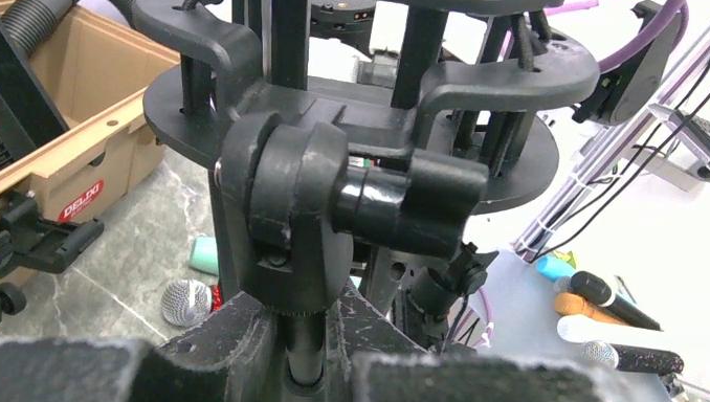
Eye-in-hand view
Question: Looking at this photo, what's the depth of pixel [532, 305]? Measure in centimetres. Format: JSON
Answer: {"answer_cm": 80.1}

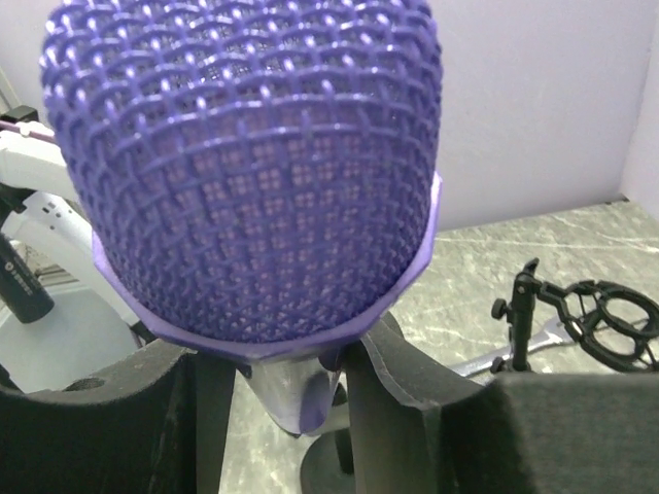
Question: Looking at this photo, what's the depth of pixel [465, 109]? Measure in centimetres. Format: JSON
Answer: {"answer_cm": 74.9}

